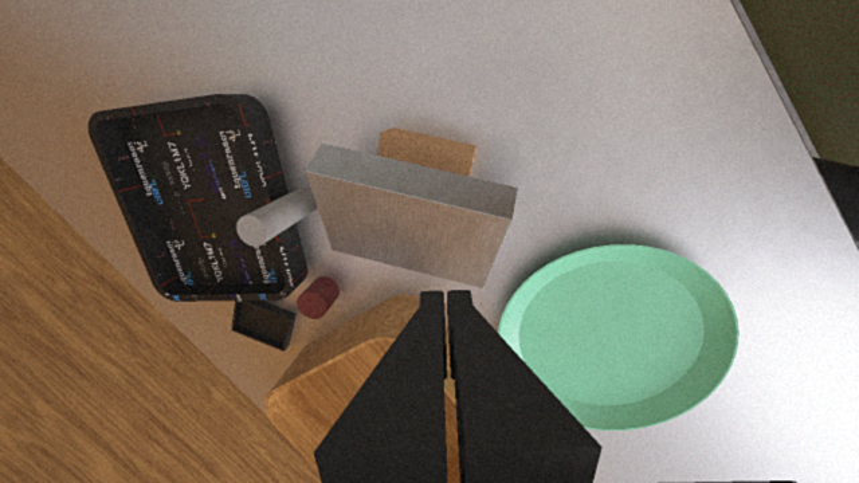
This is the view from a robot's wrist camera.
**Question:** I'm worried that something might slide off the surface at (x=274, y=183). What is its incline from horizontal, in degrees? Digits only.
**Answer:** 90

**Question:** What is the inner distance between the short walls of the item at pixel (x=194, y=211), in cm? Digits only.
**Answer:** 18

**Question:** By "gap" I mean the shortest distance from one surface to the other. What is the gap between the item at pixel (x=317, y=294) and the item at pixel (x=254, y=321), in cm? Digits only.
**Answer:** 4

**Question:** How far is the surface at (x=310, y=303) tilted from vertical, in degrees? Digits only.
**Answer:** 90

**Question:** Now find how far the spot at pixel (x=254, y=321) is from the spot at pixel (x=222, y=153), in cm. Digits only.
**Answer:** 19

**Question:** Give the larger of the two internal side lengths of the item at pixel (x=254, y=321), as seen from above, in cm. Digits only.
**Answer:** 6

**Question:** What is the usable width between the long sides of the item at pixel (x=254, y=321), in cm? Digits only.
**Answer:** 4

